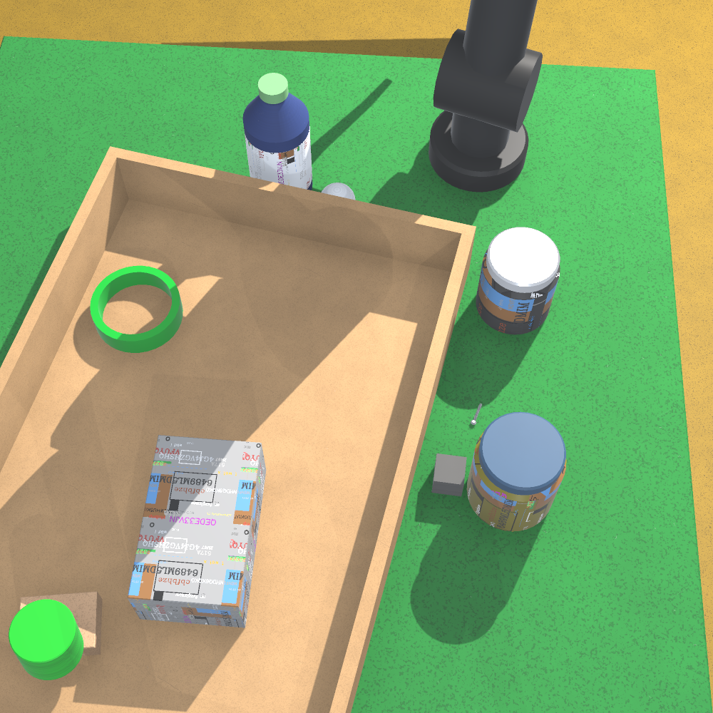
What's the camera's distance to the box at pixel (199,532)? Measure in cm. Use a full sentence. -> The photo places the box at pixel (199,532) at a depth of 95.8 cm.
Find the distance between point (2,396) and the camera. Measure in cm. Tell me briefly. -> Point (2,396) sits 102.1 cm from the camera.
The jar at pixel (517,280) is how far from the bottle at pixel (278,135)? Measure in cm. Use a full sentence. -> distance from the bottle at pixel (278,135) to the jar at pixel (517,280) is roughly 28.8 cm
Which is more close to camera, point (13,84) or the block at pixel (449,475)? Use a full sentence. -> Between point (13,84) and the block at pixel (449,475), the one closer to the camera is the block at pixel (449,475).
How far apart, point to point, are point (265,212) and the box at pixel (199,532)? Measure in cm. Use a full sentence. -> Measured point to point, point (265,212) and the box at pixel (199,532) are 37.7 cm apart.
Estimate, in the real 3D scene, the distance from the block at pixel (449,475) to point (277,328). Measure in cm. Use a full sentence. -> As the crow flies, the block at pixel (449,475) to point (277,328) is 24.7 cm.
Let me check the distance from point (294,282) to point (2,396). Measure in cm. Tell me briefly. -> The distance from point (294,282) to point (2,396) is 32.4 cm.
Less than 50 cm from the camera: is that where the bottle at pixel (278,135) is? -> no
